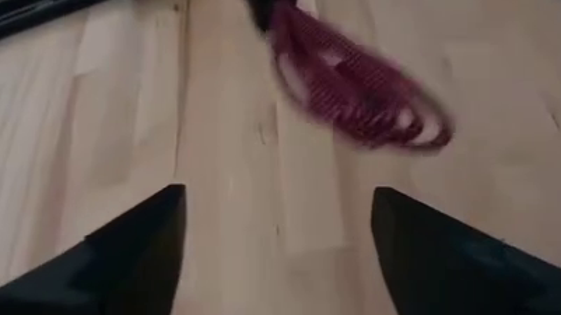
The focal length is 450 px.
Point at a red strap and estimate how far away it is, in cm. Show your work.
Pixel: (347, 87)
Endpoints: (330, 124), (373, 55)
Size in the image = √((373 − 330)² + (124 − 55)²) = 81 px
Real size ≈ 2.7 cm
Depth = focal length × real size / size in the image = 450 × 2.7 / 81 = 15.0 cm
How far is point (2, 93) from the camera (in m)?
0.55
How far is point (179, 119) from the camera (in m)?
0.42
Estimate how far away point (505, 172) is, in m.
0.29
